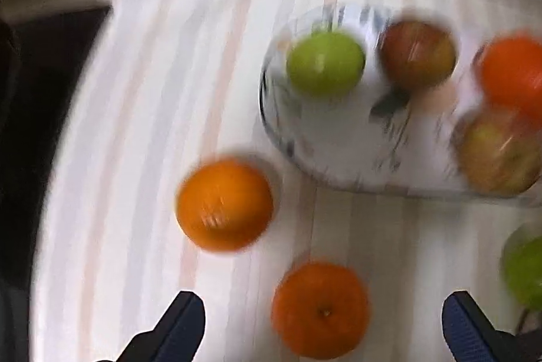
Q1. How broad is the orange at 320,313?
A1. Looks like 6.0 centimeters.

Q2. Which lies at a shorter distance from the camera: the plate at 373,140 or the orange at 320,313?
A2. The orange is the nearer one.

